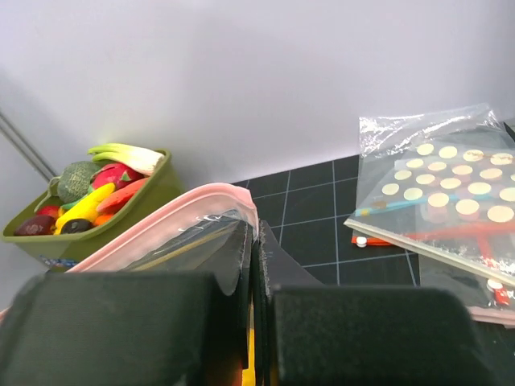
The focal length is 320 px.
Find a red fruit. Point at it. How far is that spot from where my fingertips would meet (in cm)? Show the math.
Where the fingertips would meet: at (252, 230), depth ≈ 14.9 cm
Red fruit: at (117, 173), depth ≈ 70.2 cm
Ahead = object depth − fingertip depth = 70.2 − 14.9 = 55.3 cm
Right of the fingertips ≈ -31.4 cm
Down from the fingertips ≈ -6.1 cm
Straight-line distance = √(ahead² + right² + down²) = √(55.3² + (-31.4)² + (-6.1)²) = 63.9 cm
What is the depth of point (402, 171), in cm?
58.2
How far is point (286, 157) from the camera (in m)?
0.775
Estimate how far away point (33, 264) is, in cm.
83.1
